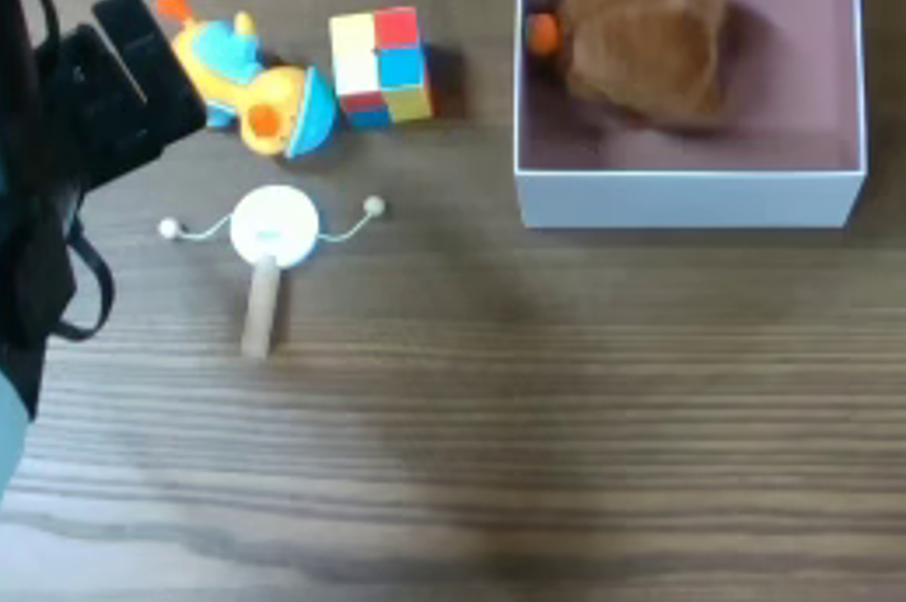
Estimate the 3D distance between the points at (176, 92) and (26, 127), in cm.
9.1
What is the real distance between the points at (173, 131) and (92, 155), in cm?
3.9
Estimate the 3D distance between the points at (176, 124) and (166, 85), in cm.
1.8
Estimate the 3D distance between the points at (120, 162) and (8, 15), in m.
0.131
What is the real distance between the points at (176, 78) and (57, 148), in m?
0.085
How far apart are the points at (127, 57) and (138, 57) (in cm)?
0.4
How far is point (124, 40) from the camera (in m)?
0.703
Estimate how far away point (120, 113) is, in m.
0.688
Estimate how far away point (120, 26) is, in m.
0.701
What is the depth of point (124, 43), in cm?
70.4
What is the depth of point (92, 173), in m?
0.695
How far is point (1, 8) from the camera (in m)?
0.571
